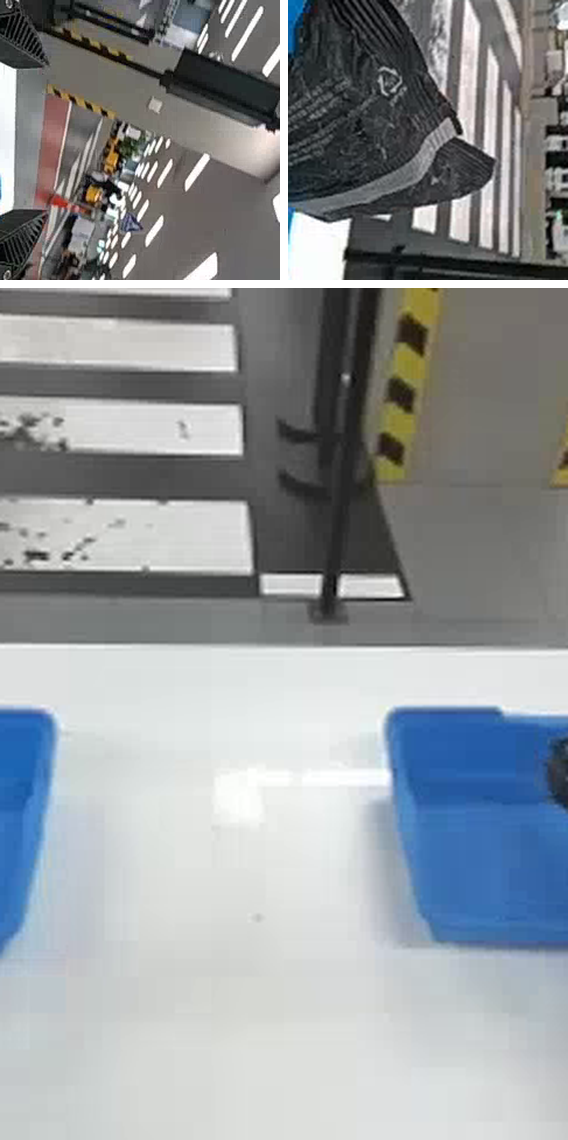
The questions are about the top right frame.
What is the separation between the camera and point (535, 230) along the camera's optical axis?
7.072 m

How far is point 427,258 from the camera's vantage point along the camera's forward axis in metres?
1.498

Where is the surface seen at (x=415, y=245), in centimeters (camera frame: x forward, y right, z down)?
(258.6, -8.0, 66.9)

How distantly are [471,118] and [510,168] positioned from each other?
211.4 centimetres

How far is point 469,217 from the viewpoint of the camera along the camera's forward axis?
3772 millimetres

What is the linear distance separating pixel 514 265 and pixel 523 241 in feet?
18.119

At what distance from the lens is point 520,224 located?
644.3 centimetres

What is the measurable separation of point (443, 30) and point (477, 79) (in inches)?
41.13

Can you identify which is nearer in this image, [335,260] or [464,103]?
[335,260]

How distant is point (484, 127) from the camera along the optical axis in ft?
14.254

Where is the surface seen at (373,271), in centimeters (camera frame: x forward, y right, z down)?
(206.1, -28.2, 66.9)

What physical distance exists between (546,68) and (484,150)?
414.7cm

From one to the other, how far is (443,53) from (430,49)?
10.59 inches

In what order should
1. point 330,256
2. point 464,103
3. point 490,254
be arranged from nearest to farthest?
point 330,256 < point 464,103 < point 490,254

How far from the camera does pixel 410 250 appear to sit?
250.1 centimetres

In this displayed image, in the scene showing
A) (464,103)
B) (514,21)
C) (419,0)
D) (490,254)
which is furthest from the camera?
(514,21)

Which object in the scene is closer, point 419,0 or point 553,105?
point 419,0

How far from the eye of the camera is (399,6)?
93.34 inches

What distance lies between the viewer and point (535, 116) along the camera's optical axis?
7.033m

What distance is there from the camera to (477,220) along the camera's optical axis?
4008mm

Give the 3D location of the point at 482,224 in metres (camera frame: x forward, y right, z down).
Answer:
(4.217, 0.558, 0.871)

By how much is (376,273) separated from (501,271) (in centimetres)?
90.4

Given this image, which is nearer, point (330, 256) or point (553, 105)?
point (330, 256)
